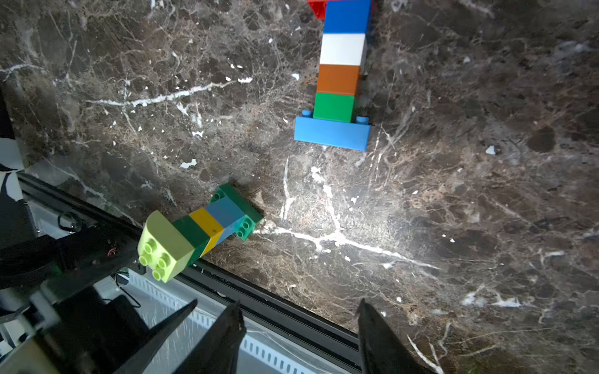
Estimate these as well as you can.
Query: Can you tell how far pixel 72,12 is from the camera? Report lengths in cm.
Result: 28.7
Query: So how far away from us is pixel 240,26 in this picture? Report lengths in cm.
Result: 21.3
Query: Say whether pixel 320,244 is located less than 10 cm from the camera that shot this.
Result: No
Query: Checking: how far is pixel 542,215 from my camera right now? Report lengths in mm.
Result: 168
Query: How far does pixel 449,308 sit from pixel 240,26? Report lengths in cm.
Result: 34.2
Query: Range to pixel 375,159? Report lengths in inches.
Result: 7.9
